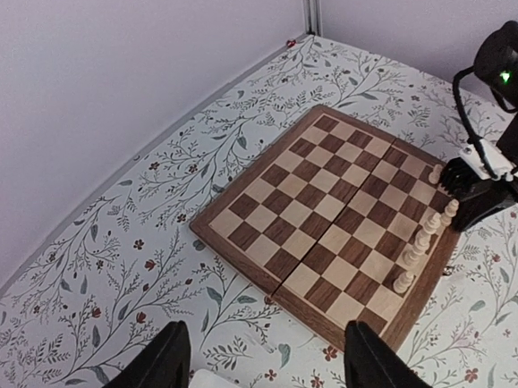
### Check whether the board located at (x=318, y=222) sits less than 0.4 m away from the jaw tips.
A: No B: Yes
B: Yes

